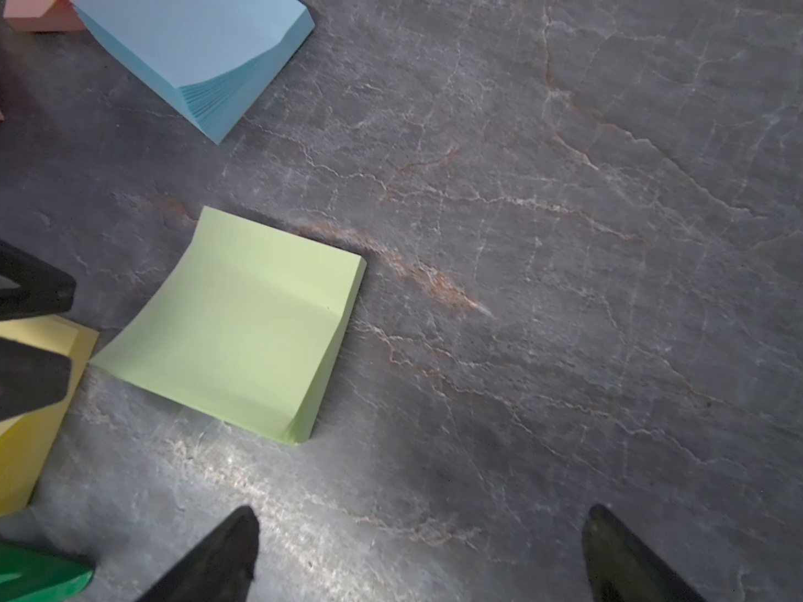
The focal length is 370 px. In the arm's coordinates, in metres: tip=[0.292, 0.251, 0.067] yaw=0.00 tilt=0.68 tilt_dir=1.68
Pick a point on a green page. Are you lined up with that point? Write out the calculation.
Green page: at (232, 341)
Where the gripper would land if lowered vertically: (429, 487)
Offset right in the image ≈ -0.088 m
Offset up in the image ≈ 0.055 m
Image right, in the arm's axes = (cos(yaw), sin(yaw)) = (cos(0.00), sin(0.00)) = (1.000, 0.000)
Image up, in the arm's axes = (-sin(yaw), cos(yaw)) = (0.000, 1.000)
Move = offset right * image right + offset up * image up = -0.088 * (1.000, 0.000) + 0.055 * (0.000, 1.000) = (-0.088, 0.055) m
New position = tip + move = (0.292, 0.251) + (-0.088, 0.055) = (0.204, 0.306) m
Length of the move = sqrt((-0.088)^2 + 0.055^2) = 0.104 m
Lined up (within 0.02 m)? 0.104 >= 0.02, so no
